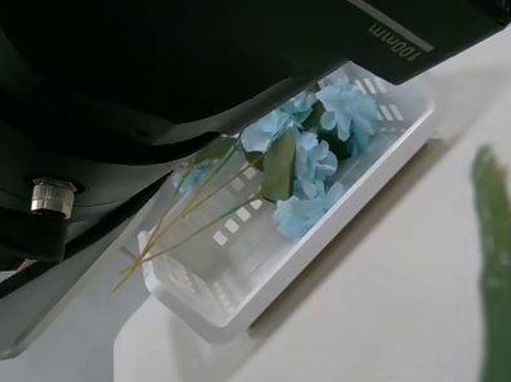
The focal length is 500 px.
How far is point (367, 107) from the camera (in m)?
0.585
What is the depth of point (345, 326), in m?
0.437
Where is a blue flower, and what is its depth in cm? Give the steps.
Pixel: (314, 163)
Opposite edges: (316, 136), (316, 194)
Size in the image = 194 − 136 = 58 px
True size ≈ 6.7 cm
Distance from the camera = focal length × true size ÷ size in the image = 500 × 6.7 ÷ 58 = 57.8 cm
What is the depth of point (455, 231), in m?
0.418
